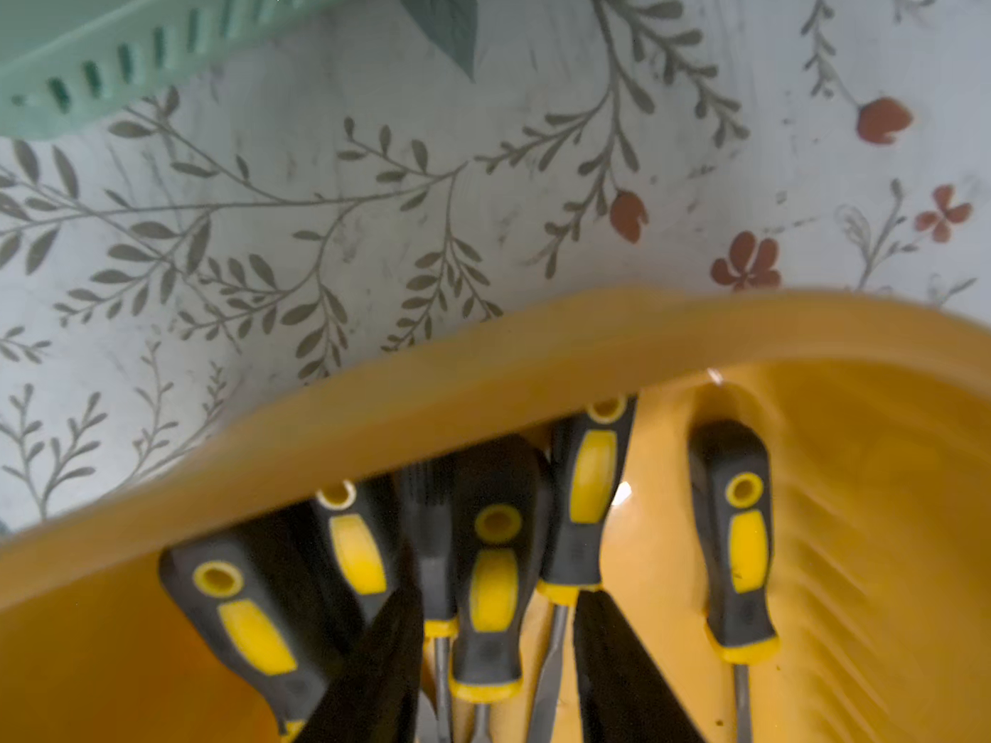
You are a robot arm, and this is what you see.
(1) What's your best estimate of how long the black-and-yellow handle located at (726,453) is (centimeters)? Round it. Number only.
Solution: 6
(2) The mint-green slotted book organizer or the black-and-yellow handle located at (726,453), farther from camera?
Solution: black-and-yellow handle
